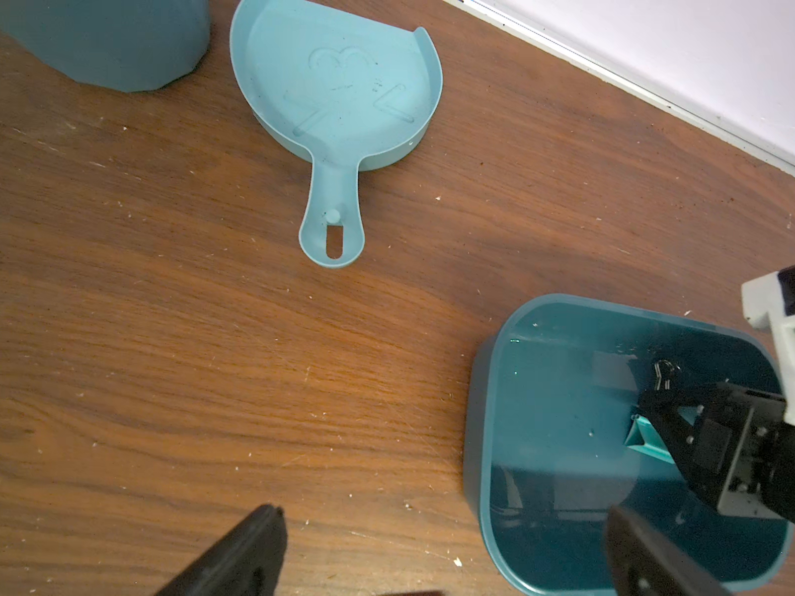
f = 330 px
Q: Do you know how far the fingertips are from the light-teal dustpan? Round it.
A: 11 in
